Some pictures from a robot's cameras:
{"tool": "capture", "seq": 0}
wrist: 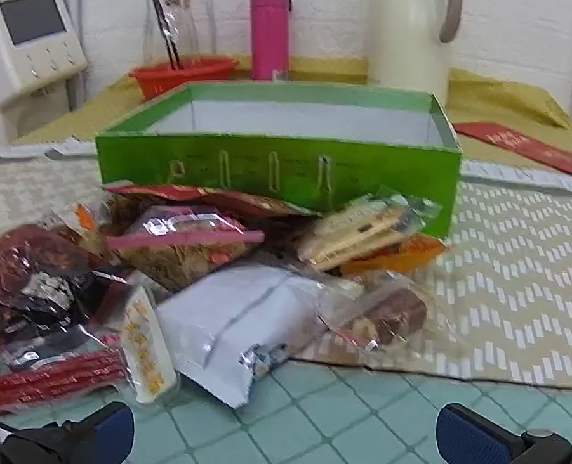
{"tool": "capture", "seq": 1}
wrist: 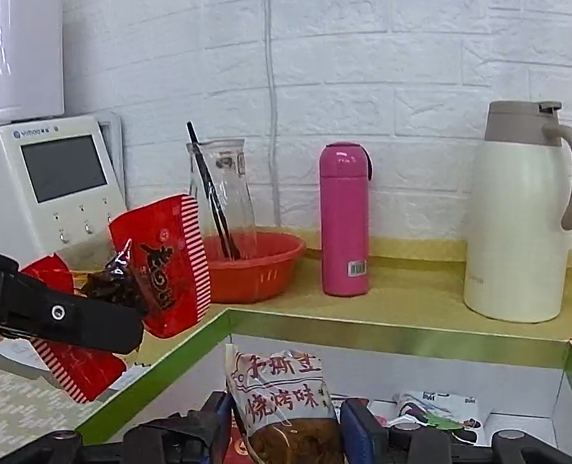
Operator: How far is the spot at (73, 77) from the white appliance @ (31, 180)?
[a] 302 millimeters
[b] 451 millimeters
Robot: [a] 302 millimeters
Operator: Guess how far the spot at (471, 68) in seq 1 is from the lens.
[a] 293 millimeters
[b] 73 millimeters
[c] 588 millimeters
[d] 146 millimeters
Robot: [c] 588 millimeters
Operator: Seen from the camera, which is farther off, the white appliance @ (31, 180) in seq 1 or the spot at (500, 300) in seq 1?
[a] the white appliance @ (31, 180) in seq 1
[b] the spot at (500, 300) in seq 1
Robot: [a] the white appliance @ (31, 180) in seq 1
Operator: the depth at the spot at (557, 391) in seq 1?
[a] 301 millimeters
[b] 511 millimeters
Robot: [a] 301 millimeters
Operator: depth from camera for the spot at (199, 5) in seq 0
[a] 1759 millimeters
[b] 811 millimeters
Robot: [b] 811 millimeters
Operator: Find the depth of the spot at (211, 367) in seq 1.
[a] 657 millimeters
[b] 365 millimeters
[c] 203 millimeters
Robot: [b] 365 millimeters
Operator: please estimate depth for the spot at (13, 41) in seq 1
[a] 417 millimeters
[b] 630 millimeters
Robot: [b] 630 millimeters
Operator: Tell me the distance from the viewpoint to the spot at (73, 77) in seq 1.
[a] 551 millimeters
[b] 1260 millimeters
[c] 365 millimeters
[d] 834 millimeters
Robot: [d] 834 millimeters
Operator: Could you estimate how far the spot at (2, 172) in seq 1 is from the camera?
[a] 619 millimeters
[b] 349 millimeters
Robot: [a] 619 millimeters
